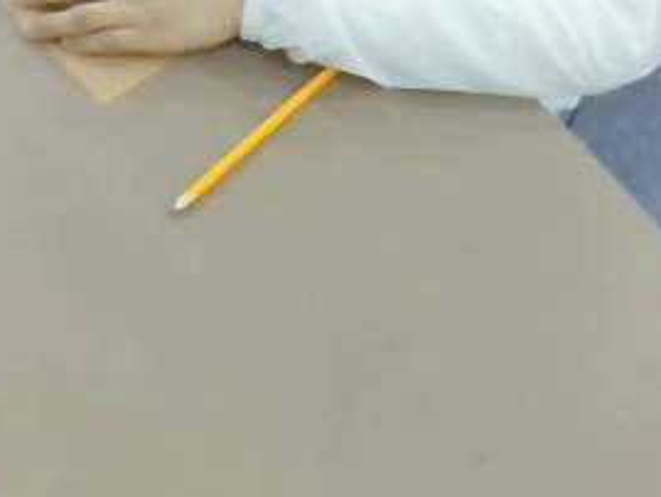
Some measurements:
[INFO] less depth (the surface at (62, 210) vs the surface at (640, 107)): the surface at (62, 210)
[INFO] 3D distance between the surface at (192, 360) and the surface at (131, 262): 7.0 centimetres
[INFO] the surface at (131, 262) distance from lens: 50.6 centimetres
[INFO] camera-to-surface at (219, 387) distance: 48.1 centimetres
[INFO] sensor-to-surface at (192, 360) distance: 48.5 centimetres
